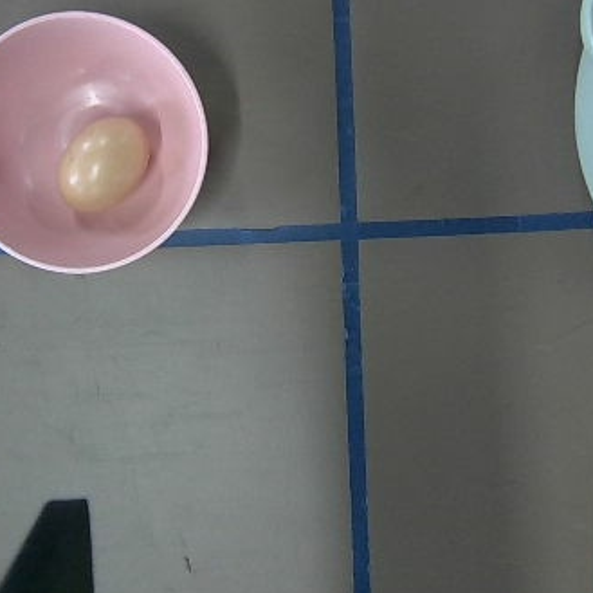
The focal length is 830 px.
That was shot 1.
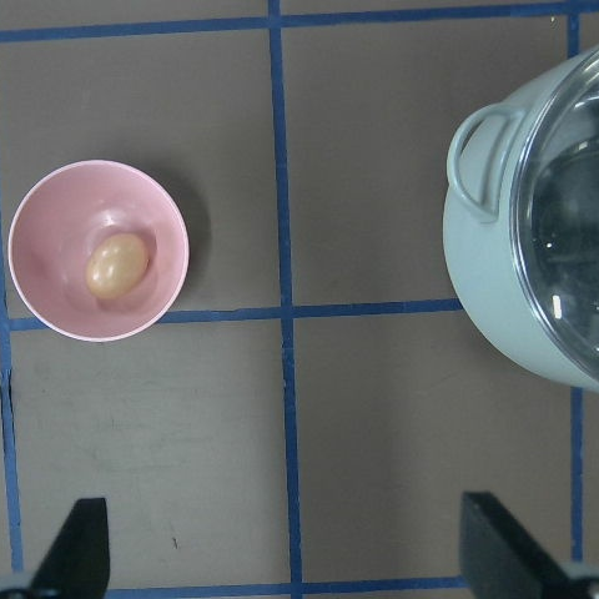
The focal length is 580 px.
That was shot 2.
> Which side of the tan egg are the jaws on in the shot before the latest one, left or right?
Right
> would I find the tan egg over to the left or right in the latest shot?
Left
